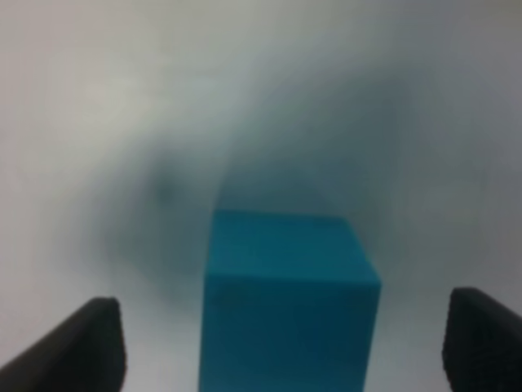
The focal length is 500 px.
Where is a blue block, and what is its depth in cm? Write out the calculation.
Position in the image: (292, 286)
Edges: (204, 300), (376, 310)
Apparent size = √((376 - 204)² + (310 - 300)²) = 172 px
True size ≈ 4.0 cm
Depth = focal length · true size / apparent size = 500 · 4.0 / 172 = 11.6 cm
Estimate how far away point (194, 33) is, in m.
0.134
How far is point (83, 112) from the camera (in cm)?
13.9
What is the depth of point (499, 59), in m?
0.140
